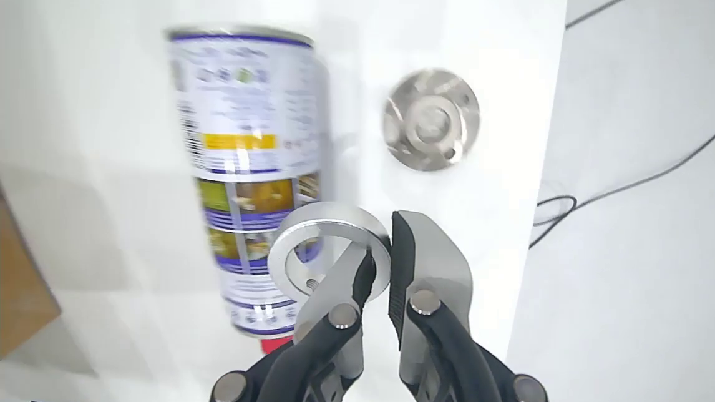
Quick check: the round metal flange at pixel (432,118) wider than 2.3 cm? yes
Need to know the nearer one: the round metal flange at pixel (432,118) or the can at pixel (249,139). The can, it seems.
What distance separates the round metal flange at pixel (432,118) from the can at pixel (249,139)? They're about 9.5 cm apart.
